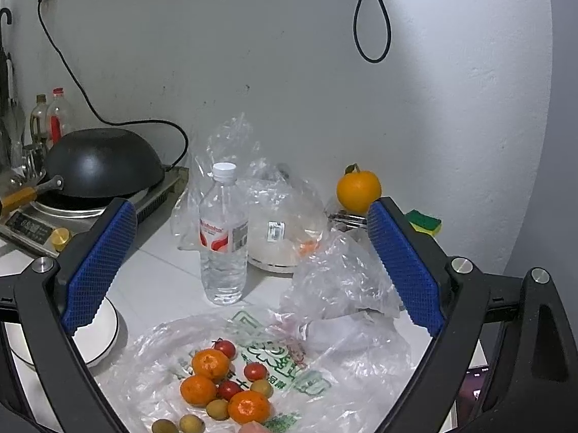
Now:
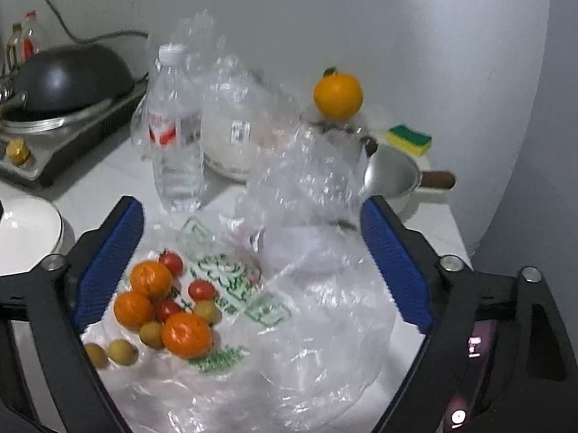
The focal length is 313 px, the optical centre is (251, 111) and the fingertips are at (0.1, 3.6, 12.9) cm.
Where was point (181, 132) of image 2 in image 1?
[232, 239]
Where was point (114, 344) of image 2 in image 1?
[185, 420]
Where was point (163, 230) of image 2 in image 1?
[216, 321]
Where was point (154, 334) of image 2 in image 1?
[220, 409]
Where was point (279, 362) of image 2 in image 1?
[326, 421]
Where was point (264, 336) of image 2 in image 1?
[312, 403]
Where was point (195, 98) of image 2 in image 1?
[241, 205]
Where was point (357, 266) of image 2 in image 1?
[385, 344]
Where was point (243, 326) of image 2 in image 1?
[293, 397]
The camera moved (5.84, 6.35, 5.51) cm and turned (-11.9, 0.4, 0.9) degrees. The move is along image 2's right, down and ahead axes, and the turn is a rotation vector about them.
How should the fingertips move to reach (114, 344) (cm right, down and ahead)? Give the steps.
Same point in image 1: (185, 420)
Lens distortion: too large to triangulate
Depth ~ 20.1 cm
Right of the camera ~ -12.3 cm
Down from the camera ~ 20.9 cm
Offset = (right, down, depth) - fingertips = (-12.3, 20.9, 20.1) - (0.1, 3.6, 12.9) = (-12.4, 17.3, 7.2) cm
Between the fingers? no
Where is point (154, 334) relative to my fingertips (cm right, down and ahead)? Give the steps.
Same point in image 1: (220, 409)
Lens distortion: too large to triangulate
Depth ~ 22.0 cm
Right of the camera ~ -8.8 cm
Down from the camera ~ 20.2 cm
Offset = (right, down, depth) - fingertips = (-8.8, 20.2, 22.0) - (0.1, 3.6, 12.9) = (-8.9, 16.6, 9.1) cm
Between the fingers? no
